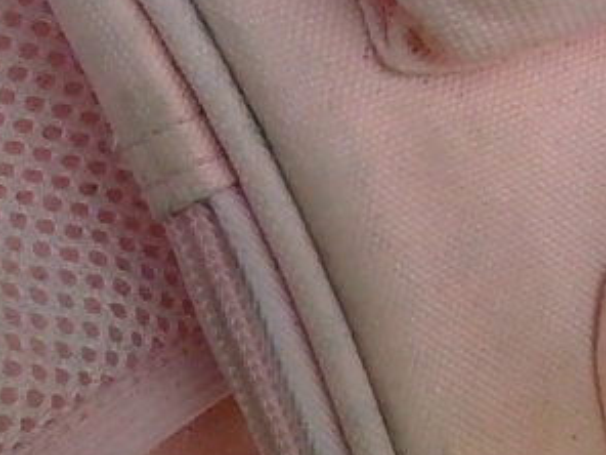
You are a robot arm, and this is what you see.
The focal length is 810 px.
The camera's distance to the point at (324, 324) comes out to 8cm.
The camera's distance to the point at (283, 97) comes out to 8cm.
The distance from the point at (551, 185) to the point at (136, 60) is 5cm.
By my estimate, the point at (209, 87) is 8cm from the camera.
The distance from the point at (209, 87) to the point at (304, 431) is 4cm.
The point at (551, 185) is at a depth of 9cm.
